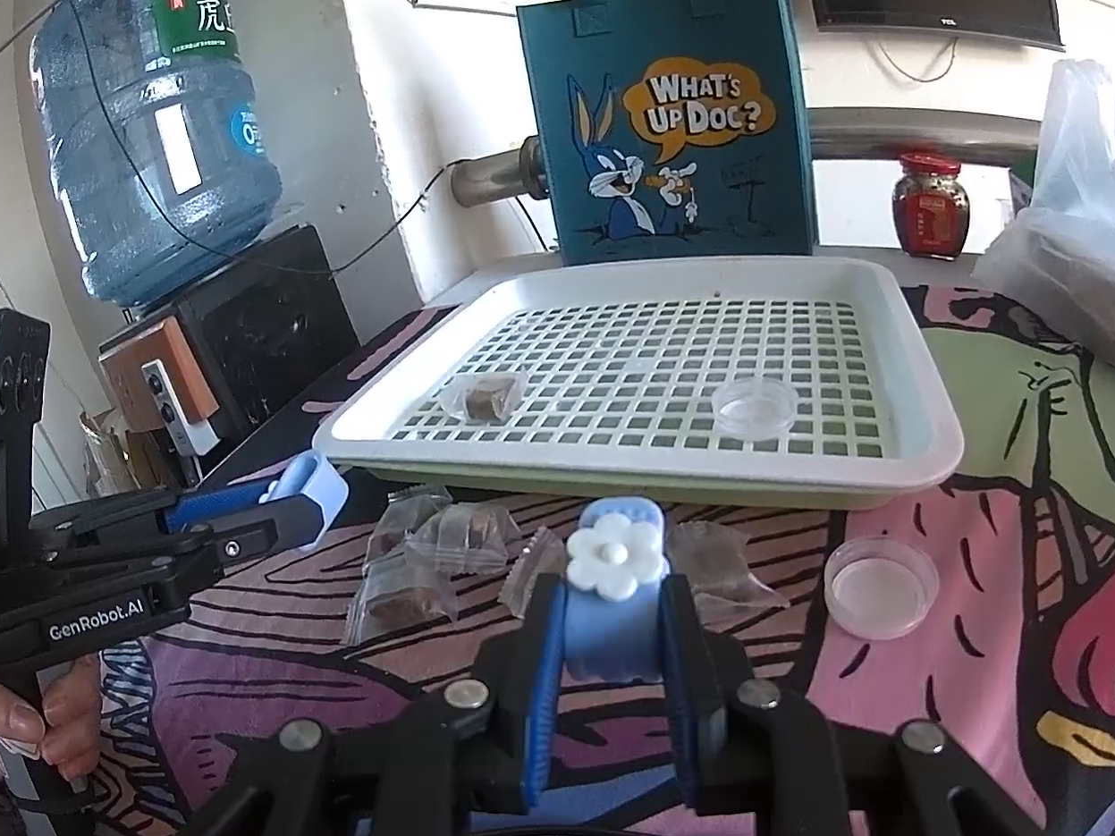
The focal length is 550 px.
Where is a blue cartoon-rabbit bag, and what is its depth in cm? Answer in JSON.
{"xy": [671, 114], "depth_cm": 44.4}
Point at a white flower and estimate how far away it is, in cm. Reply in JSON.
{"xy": [616, 554], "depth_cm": 11.8}
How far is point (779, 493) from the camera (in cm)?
20.6
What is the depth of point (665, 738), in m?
0.148
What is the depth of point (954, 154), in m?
0.429
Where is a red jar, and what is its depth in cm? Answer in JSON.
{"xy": [929, 199], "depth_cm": 42.0}
